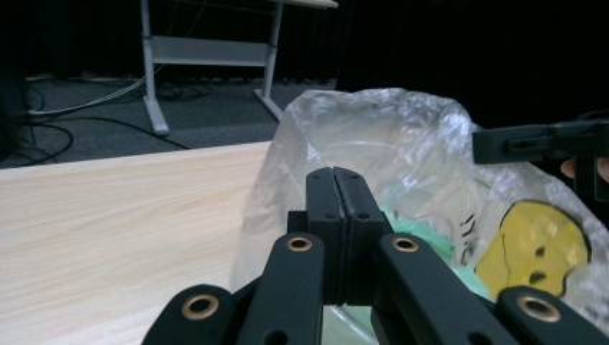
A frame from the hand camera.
> Tell me how far into the scene the point at (256,46) sits, measured from the camera. (Unit: meters)
Its depth is about 2.0 metres.
> Depth estimate for the point at (131,249), please. (Unit: meters)
Maybe 0.3 metres.
> I need to know: is the point at (61,52) over 0.73 metres from the camera? Answer yes or no.
Yes
> Judging by depth only, is the point at (321,65) nearer to the viewer than the point at (349,272)? Answer yes or no.
No
> Relative to the camera, is the point at (398,29) farther off than the point at (175,135)? Answer yes or no.
No
